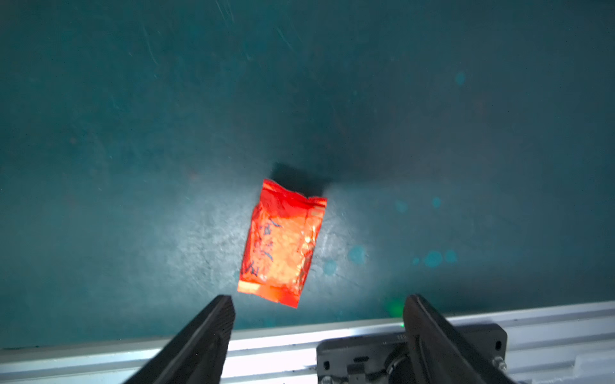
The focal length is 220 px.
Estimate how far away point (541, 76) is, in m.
0.193
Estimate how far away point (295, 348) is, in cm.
22.3
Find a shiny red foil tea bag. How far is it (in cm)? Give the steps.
Position in the image: (287, 215)
Edges: (264, 298), (295, 192)
Size in pixels = sqrt((295 - 264)**2 + (298 - 192)**2) = 110 px
Actual size ~ 9.3 cm
Distance from the camera = focal length * actual size / size in pixels = 220 * 9.3 / 110 = 18.6 cm
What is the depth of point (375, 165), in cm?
19.7
